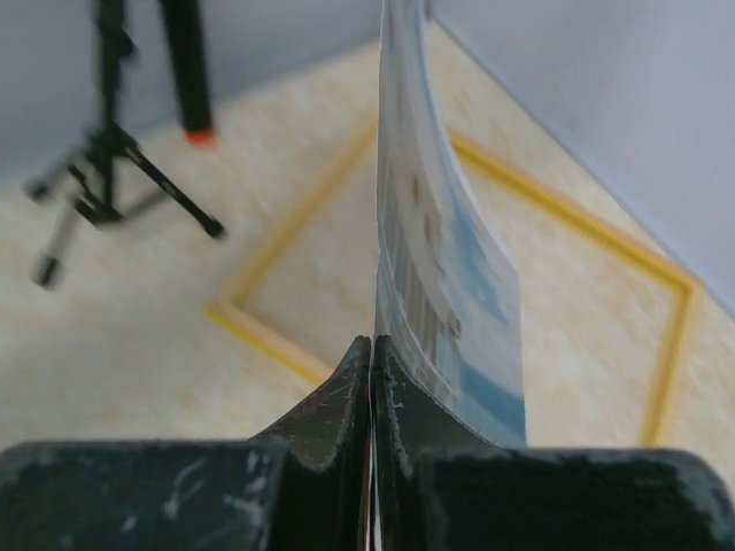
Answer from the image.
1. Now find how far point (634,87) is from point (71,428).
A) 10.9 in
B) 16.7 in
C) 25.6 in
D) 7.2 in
C
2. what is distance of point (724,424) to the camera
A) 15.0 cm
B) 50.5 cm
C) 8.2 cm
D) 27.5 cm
B
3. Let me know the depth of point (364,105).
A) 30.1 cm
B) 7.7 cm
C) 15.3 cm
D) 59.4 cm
D
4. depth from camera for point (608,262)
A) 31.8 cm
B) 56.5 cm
B
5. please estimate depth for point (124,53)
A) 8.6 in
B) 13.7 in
B
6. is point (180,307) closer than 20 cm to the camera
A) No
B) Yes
A
